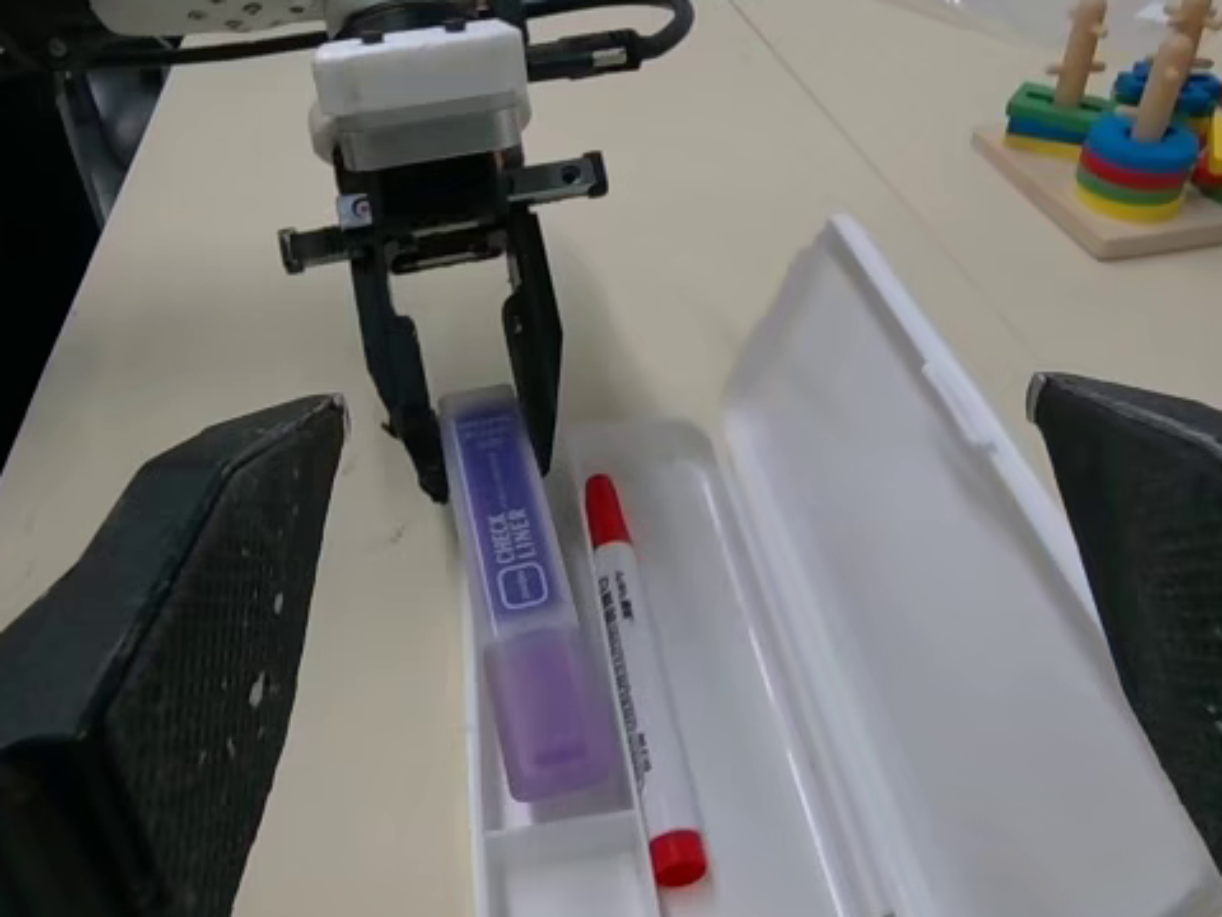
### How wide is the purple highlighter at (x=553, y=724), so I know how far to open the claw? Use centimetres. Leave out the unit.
2.7

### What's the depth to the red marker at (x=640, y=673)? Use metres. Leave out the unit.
0.291

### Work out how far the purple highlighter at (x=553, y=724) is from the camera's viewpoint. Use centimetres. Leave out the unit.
26.2

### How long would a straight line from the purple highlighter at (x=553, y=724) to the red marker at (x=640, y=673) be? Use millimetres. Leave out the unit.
38

